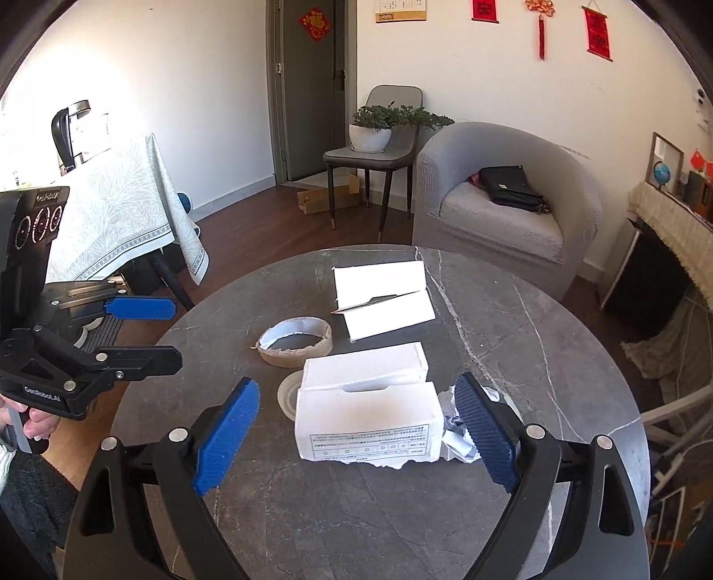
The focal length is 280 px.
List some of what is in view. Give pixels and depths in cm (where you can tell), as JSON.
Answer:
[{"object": "brown tape roll core", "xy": [297, 339], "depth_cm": 22.8}, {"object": "round dark stone table", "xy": [513, 339], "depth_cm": 22.4}, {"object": "torn white box", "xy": [370, 415], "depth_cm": 12.8}, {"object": "clear tape ring", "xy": [288, 395]}, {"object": "potted plant", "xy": [374, 130], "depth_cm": 113.8}, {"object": "folded white carton", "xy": [383, 299], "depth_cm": 21.9}]

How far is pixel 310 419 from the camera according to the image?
126mm

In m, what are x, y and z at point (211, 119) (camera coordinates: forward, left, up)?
(1.456, 1.048, 1.315)

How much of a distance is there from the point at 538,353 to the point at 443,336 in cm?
9.6

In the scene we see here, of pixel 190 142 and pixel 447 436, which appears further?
pixel 190 142

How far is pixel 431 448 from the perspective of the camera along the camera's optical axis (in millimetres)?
125

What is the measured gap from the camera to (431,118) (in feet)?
3.605

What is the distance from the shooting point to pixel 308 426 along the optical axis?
0.123m

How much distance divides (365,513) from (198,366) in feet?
0.571

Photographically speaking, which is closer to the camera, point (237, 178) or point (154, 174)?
point (154, 174)

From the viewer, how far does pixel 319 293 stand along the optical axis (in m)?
0.274

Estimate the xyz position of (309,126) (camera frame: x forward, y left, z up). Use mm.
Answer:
(2135, 425, 1602)

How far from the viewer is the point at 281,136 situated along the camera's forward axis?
1.993 meters

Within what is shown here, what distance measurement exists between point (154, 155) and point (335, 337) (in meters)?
0.624

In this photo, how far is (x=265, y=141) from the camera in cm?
193.1

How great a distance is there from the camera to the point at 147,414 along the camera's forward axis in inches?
6.32

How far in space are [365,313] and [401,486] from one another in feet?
0.415

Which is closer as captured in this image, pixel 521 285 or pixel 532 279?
pixel 521 285
